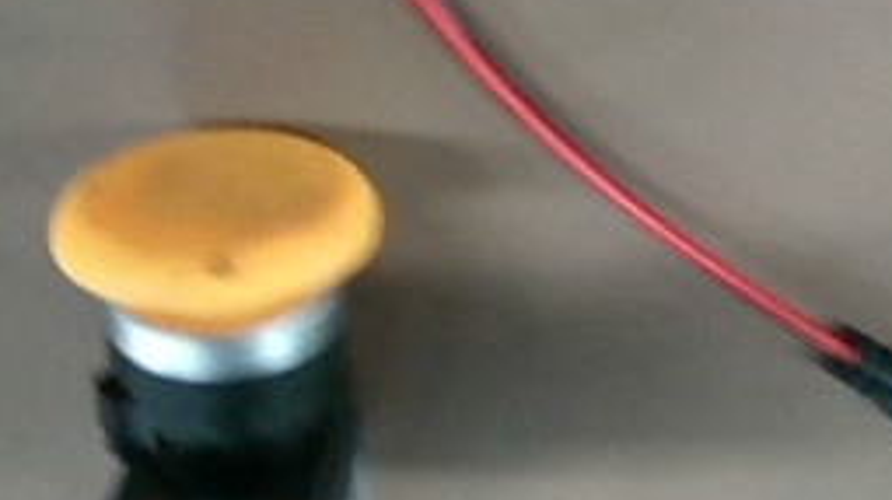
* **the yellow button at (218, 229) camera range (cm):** 16
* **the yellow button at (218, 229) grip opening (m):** 0.04
